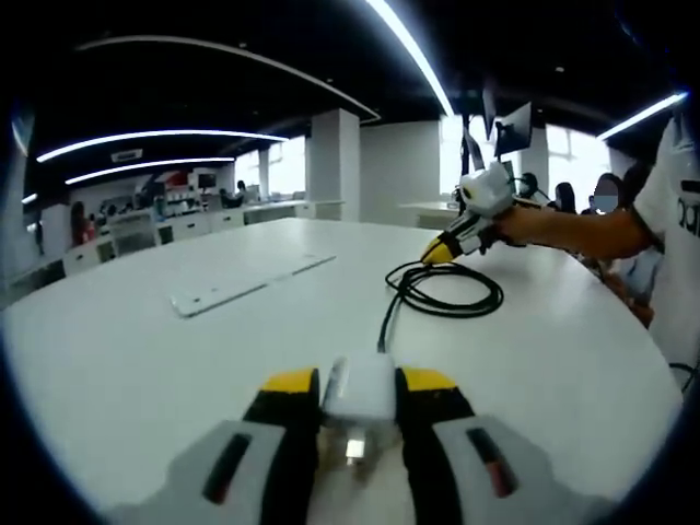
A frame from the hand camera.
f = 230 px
Prompt: Find the depth of the plate at pixel (245,283).
(1) 43.7 cm
(2) 31.0 cm
Response: (2)

Prompt: depth of the spot at (411,88)
(1) 631.0 cm
(2) 1306.1 cm
(3) 304.8 cm
(4) 147.2 cm
Response: (3)

Prompt: Work out how far the loose coil at pixel (447,290) is from the camera's viewpoint.
(1) 28.9 cm
(2) 17.5 cm
(3) 6.4 cm
(4) 10.5 cm
Response: (1)

Prompt: What's the depth to the white charger adapter at pixel (362,384)?
(1) 18.5 cm
(2) 9.1 cm
Response: (2)

Prompt: which of the spot at (380,151) and the spot at (171,358) does the camera see from farther away
(1) the spot at (171,358)
(2) the spot at (380,151)
Response: (2)

